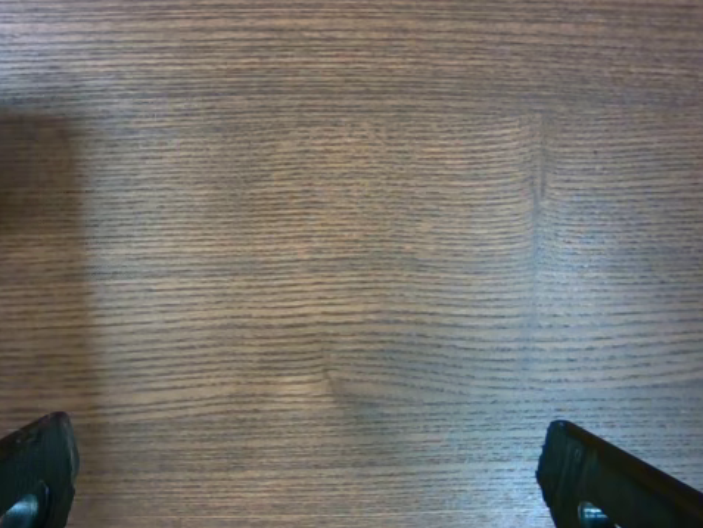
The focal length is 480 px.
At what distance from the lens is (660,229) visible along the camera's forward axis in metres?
0.183

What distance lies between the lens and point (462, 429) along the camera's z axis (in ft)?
0.589

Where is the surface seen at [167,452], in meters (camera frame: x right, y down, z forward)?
(-0.067, 0.068, 0.167)

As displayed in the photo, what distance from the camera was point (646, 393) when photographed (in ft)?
0.613

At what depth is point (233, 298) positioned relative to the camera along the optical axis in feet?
0.545

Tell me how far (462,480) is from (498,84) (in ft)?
0.473

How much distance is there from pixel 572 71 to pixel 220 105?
12.5 cm

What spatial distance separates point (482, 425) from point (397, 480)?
37mm

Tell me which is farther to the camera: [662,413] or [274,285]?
[662,413]

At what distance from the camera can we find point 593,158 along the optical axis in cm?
17.8

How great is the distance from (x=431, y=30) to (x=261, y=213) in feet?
0.284

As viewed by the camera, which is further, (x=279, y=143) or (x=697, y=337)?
(x=697, y=337)

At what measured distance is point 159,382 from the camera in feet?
0.543

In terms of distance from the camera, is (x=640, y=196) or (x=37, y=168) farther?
(x=640, y=196)

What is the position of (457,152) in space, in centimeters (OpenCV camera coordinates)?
(3.7, -3.9, 17.2)

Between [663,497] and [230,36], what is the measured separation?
0.166m

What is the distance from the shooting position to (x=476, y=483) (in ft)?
0.596

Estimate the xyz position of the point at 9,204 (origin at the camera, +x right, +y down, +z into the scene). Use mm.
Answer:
(-118, -21, 155)

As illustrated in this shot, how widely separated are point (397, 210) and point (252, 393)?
83 mm

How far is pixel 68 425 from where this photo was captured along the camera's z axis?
0.088 meters

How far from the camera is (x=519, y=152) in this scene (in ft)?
0.572
